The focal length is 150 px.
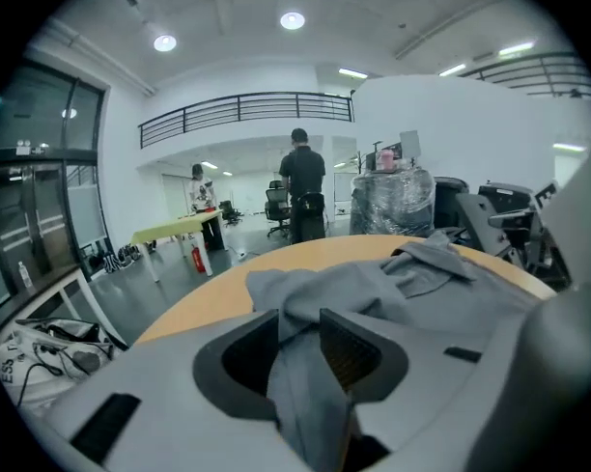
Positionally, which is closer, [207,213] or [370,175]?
[370,175]

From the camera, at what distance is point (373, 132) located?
8.759 ft

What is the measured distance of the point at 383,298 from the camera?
155 mm

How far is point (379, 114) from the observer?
90.23 inches

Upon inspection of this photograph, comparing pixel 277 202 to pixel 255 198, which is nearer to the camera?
pixel 277 202

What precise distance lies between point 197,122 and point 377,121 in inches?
170.87

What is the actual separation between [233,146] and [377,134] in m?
3.60

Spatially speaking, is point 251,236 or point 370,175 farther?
point 251,236

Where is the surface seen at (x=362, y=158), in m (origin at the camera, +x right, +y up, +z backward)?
(1.597, 1.857, -3.075)

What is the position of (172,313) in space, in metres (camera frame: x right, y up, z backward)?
(-0.244, -0.152, -0.219)

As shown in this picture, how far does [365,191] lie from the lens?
3.697 feet

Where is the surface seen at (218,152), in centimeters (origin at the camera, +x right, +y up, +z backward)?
(-232.8, 252.0, -380.4)

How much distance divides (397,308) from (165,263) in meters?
3.35

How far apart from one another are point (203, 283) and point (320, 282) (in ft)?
6.21

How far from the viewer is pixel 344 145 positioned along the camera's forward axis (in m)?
3.99

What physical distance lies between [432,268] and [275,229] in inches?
125.87

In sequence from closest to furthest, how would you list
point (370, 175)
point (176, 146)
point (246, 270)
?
point (246, 270) < point (370, 175) < point (176, 146)

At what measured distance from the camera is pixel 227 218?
6.39 meters

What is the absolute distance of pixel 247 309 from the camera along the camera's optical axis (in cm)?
24.3

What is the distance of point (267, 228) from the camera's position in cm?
427.8

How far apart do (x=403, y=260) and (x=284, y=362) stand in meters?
0.32

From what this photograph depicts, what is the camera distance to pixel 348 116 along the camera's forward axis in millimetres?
3356

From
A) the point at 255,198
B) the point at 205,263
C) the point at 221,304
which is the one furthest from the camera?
the point at 255,198
